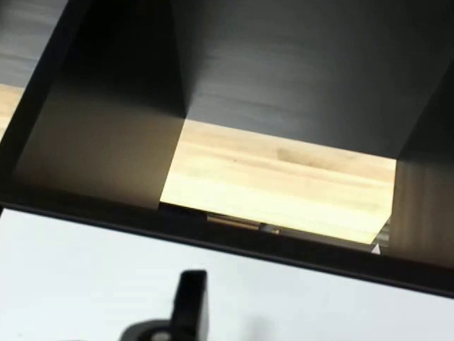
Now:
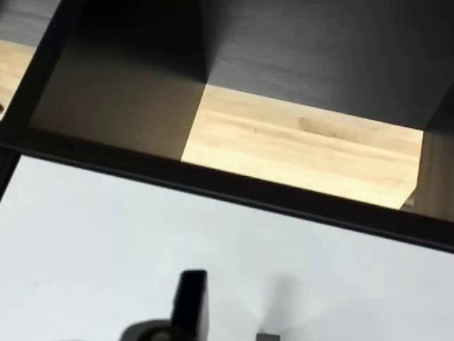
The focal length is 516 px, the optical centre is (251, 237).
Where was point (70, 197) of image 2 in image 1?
[52, 248]
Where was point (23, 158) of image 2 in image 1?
[6, 211]
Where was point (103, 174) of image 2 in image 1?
[83, 224]
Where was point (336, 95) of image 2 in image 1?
[312, 128]
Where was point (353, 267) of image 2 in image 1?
[324, 307]
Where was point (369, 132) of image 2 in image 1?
[346, 160]
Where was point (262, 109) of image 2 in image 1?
[241, 141]
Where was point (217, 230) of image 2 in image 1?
hidden
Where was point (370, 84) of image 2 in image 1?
[343, 117]
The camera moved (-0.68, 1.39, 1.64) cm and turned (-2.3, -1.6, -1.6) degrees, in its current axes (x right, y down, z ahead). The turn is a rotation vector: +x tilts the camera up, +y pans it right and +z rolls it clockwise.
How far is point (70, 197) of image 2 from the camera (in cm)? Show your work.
Match in image 1: (52, 248)
Lens distortion: small
With the camera's turn undone = (52, 248) rotated by (2.3, 1.6, 1.6) degrees = (68, 222)
Disparity in y = 222 - 197 = 25 px
Pixels from centre = 222 - 237 = -15 px
Depth = (focal length × move down - pixels from centre × move ahead) / disparity = (516 × 1.39 - (-15) × 1.64) / 25 = (717.24 - (-24.6)) / 25 = 741.84 / 25 = 29.7 cm
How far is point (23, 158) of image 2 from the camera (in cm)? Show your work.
Match in image 1: (6, 211)
Lens distortion: small
With the camera's turn undone = (6, 211) rotated by (2.3, 1.6, 1.6) degrees = (24, 184)
Disparity in y = 184 - 158 = 26 px
Pixels from centre = 184 - 237 = -53 px
Depth = (focal length × move down - pixels from centre × move ahead) / disparity = (516 × 1.39 - (-53) × 1.64) / 26 = (717.24 - (-86.92)) / 26 = 804.16 / 26 = 30.9 cm
